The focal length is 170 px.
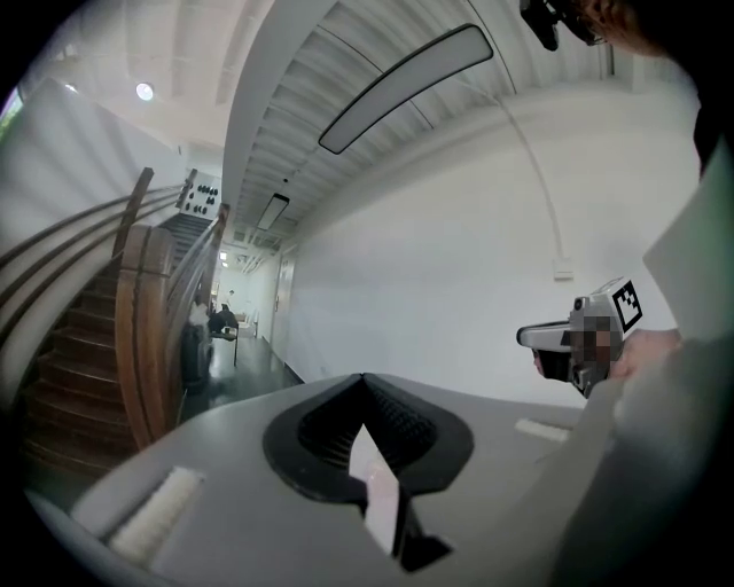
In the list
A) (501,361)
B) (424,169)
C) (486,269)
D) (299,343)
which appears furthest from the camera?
(299,343)

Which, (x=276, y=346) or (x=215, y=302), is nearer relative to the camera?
(x=276, y=346)

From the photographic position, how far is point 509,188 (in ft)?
2.216

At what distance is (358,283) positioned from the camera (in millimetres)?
1480

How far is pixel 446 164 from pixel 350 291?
1.264m

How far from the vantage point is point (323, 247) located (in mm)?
2084

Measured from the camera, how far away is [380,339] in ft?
3.983

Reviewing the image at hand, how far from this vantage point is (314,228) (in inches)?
94.71

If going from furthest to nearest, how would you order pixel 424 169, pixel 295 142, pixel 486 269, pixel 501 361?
pixel 295 142
pixel 424 169
pixel 486 269
pixel 501 361

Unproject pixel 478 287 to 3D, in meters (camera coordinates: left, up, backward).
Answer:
(-0.573, 0.021, -0.778)

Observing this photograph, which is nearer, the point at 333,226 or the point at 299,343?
the point at 333,226

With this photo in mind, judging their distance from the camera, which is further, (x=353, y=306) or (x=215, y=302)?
(x=215, y=302)

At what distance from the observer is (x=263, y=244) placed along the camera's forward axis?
382.1 centimetres

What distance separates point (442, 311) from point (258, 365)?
9.566ft

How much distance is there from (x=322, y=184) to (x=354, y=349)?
6.582 ft

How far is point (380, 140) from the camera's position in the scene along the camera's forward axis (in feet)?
4.199

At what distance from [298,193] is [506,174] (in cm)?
241.3

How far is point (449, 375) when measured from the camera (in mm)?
818

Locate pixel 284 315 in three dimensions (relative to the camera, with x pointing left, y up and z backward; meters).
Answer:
(1.393, -0.428, -2.847)

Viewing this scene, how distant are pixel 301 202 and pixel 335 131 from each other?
1.756m

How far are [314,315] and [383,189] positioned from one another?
1540mm

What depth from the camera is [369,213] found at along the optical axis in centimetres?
150.2

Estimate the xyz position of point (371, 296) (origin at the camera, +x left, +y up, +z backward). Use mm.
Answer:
(-48, -39, -1347)
